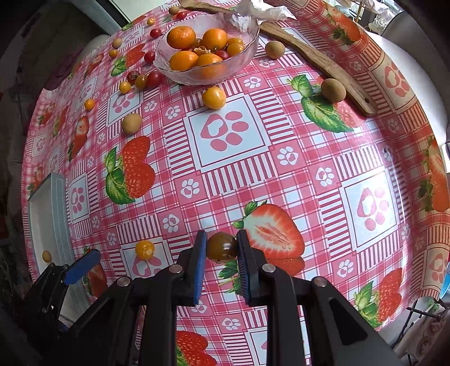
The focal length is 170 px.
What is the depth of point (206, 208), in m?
0.163
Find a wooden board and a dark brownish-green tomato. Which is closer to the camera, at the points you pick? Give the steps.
Wooden board: pixel (323, 62), depth: about 13.8 cm
Dark brownish-green tomato: pixel (221, 247), depth: about 11.2 cm
Depths: 11.2 < 13.8
Closer to the camera: dark brownish-green tomato
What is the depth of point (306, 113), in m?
0.149
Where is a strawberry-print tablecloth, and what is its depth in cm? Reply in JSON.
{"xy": [281, 174], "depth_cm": 14.9}
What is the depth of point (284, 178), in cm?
14.8
